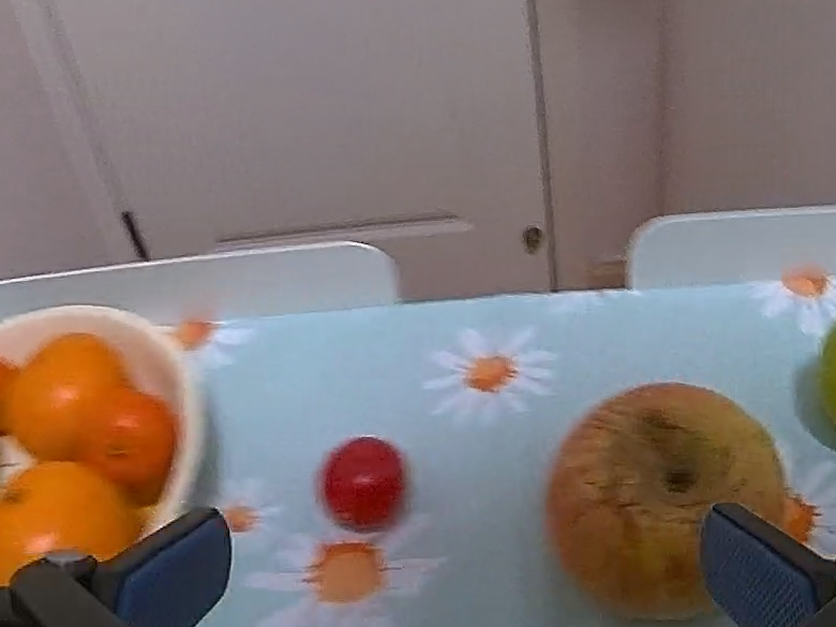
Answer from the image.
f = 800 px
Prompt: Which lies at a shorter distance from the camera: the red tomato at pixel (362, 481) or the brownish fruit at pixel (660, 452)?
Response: The brownish fruit.

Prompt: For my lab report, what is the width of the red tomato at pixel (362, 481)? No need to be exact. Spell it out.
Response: Three centimetres.

